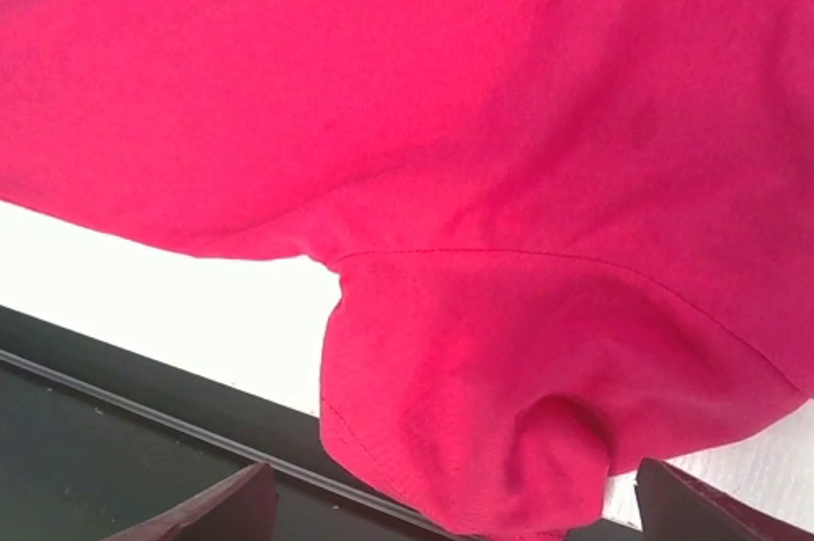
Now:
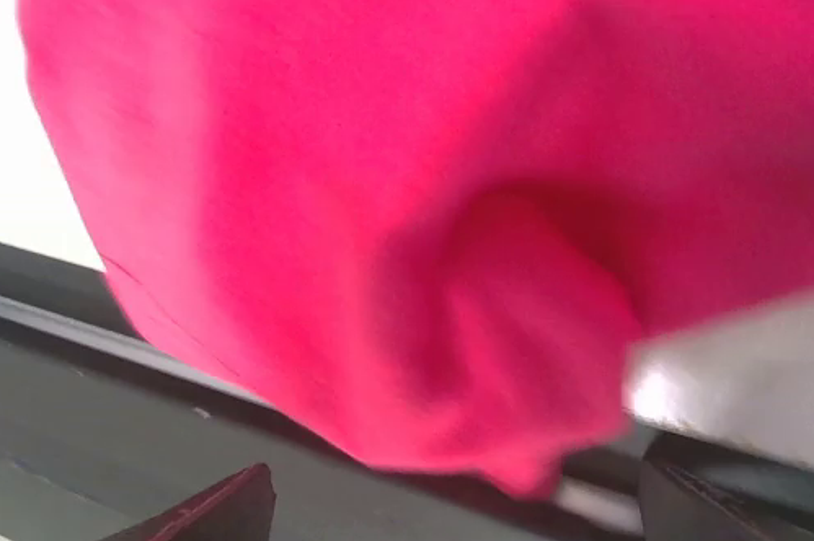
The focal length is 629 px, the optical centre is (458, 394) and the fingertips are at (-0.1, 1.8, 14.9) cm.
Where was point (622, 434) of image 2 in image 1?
[598, 535]
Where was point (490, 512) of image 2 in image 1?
out of view
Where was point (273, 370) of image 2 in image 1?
[414, 475]
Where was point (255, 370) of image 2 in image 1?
[404, 474]
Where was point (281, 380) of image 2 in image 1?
[417, 480]
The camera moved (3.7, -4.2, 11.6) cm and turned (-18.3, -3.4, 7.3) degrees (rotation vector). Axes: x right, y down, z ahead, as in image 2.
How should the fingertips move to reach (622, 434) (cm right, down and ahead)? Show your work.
In image 1: (598, 535)
Lens distortion: small
With the camera's turn undone = (598, 535) rotated by (18.3, 3.4, -7.3) degrees = (640, 311)
Disparity in y = 311 − 434 = -123 px
Pixels from centre = 311 − 394 = -83 px
Depth = (focal length × move down − pixels from centre × move ahead) / disparity = (629 × (-4.2) − (-83) × 11.6) / (-123) = (-2641.8 − (-962.8)) / (-123) = -1679 / (-123) = 13.7 cm
Right of the camera = (x − centre x) × depth / focal length = (622 − 458) × 13.7 / 629 = 3.6 cm
Down from the camera = (y − centre y) × depth / focal length = (434 − 394) × 13.7 / 629 = 0.9 cm
Offset = (right, down, depth) − fingertips = (3.6, 0.9, 13.7) − (-0.1, 1.8, 14.9) = (3.7, -0.9, -1.2) cm
If I closed now, would that point be between the fingertips? maybe
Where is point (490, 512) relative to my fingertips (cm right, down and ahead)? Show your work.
In image 1: out of view, so can't triangulate
Depth ≈ 15.8 cm
Right of the camera = (x − centre x) × depth / focal length = (490 − 458) × 15.8 / 629 = 0.8 cm
Down from the camera = (y − centre y) × depth / focal length = (512 − 394) × 15.8 / 629 = 3.0 cm
Offset = (right, down, depth) − fingertips = (0.8, 3.0, 15.8) − (-0.1, 1.8, 14.9) = (0.9, 1.2, 0.9) cm
If I closed now, would that point be between the fingertips? maybe
